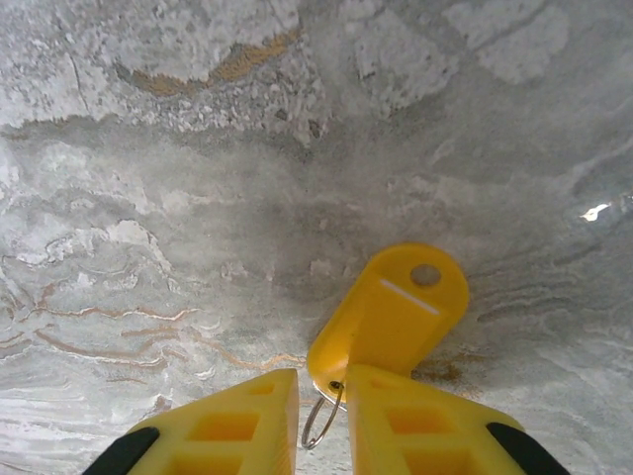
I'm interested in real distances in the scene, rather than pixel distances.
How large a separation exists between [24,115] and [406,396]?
10.5cm

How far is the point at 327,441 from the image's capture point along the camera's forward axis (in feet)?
0.382

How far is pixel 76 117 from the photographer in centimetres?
8.6

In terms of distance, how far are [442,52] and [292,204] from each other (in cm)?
3.9

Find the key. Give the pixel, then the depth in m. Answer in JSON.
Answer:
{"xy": [396, 308], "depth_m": 0.080}

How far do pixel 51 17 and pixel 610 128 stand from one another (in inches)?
4.05

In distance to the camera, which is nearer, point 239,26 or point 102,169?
point 239,26

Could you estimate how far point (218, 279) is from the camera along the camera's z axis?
0.319 feet

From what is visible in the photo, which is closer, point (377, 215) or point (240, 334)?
point (377, 215)

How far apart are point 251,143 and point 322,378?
59 millimetres

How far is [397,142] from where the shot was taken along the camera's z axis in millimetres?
69

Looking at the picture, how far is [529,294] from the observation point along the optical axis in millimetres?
76

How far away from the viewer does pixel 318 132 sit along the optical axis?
0.236 feet

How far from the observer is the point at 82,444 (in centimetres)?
16.7

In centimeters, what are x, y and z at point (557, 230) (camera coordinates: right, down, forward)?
(4.3, -0.1, 6.8)

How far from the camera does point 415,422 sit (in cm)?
7.2

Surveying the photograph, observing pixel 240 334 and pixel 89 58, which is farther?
pixel 240 334

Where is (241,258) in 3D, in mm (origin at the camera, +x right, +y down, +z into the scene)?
(-18, 5, 92)
